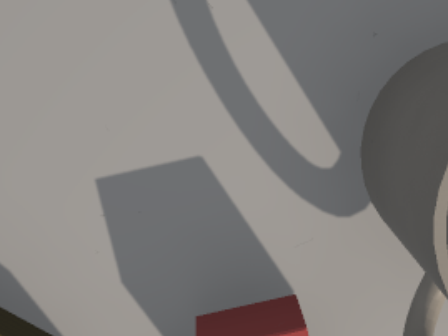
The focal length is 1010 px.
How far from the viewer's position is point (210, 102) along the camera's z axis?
0.340 meters

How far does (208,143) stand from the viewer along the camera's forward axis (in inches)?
13.50

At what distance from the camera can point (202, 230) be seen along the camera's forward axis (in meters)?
0.348

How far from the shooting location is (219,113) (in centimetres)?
34.1

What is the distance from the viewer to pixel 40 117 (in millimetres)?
340

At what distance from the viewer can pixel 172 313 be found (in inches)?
13.90

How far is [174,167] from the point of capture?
1.128 feet

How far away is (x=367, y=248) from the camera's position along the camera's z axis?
0.351 metres
